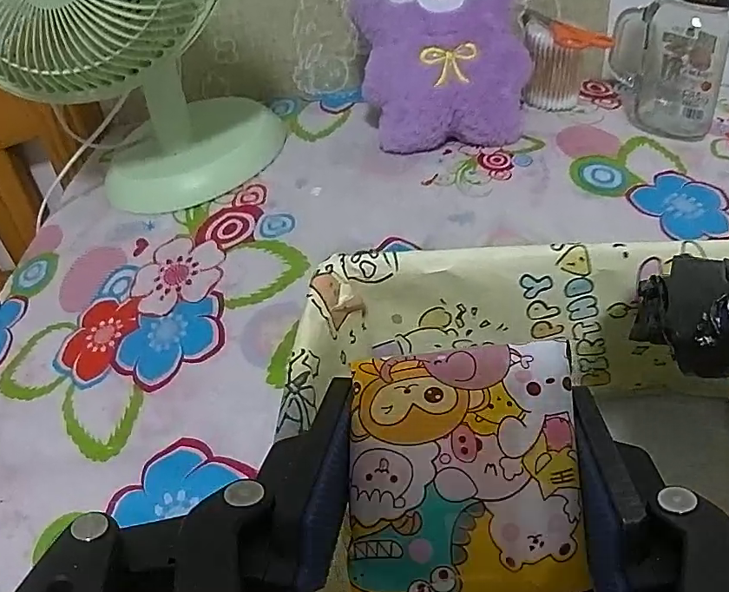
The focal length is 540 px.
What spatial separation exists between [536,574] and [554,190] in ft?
1.061

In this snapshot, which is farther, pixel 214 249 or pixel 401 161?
pixel 401 161

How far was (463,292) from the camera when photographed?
18.4 centimetres

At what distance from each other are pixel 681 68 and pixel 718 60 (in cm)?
3.6

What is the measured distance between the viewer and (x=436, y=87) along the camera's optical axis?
14.93 inches

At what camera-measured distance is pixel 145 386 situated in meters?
0.285

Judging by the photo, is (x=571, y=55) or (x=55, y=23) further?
(x=571, y=55)

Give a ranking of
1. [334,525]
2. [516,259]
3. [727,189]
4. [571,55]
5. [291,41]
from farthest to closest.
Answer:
[291,41]
[571,55]
[727,189]
[516,259]
[334,525]

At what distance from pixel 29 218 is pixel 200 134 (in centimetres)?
33.9

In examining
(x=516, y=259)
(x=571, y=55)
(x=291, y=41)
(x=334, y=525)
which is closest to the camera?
(x=334, y=525)

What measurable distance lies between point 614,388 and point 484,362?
13.1cm

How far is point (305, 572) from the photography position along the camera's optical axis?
0.240 feet

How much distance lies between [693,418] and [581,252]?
0.365ft

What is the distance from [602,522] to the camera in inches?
3.02

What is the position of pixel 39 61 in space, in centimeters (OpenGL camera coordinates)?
(-21.9, 14.3, -27.6)

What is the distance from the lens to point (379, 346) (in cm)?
20.8

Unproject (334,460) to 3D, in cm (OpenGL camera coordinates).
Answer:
(-0.6, -3.0, -9.5)

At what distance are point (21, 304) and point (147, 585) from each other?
365 millimetres

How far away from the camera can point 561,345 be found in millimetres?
112

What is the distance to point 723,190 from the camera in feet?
1.112

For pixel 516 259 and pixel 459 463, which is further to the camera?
pixel 516 259

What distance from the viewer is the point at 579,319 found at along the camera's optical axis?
0.616 ft

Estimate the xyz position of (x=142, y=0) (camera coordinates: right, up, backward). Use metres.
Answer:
(-0.142, 0.172, -0.267)
